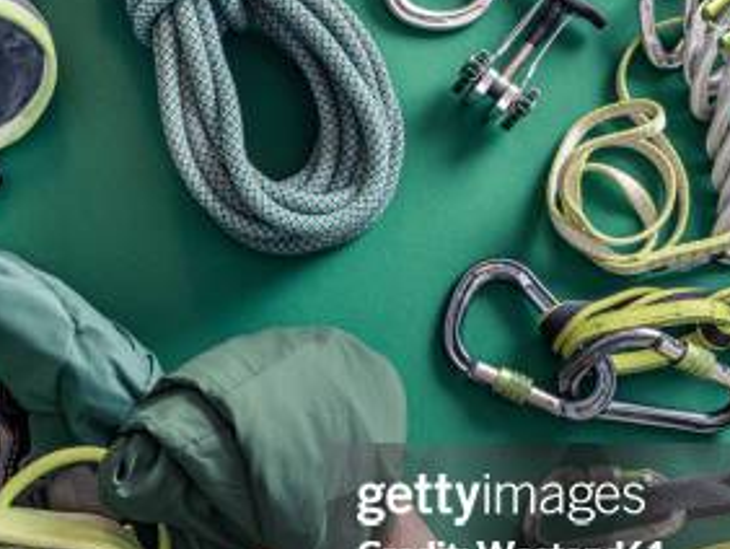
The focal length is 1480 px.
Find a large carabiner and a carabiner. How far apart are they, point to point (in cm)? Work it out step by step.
Large carabiner: pixel (511, 379), depth ≈ 79.8 cm
Carabiner: pixel (676, 361), depth ≈ 79.3 cm
Offset in the image plane ≈ 8.8 cm
Depth offset = 79.8 − 79.3 = 0.5 cm
Total distance = √(offset in the image plane² + depth offset²) = √(8.8² + 0.5²) = 8.8 cm
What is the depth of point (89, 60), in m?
0.82
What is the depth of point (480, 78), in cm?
79.8
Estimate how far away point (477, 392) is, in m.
0.83
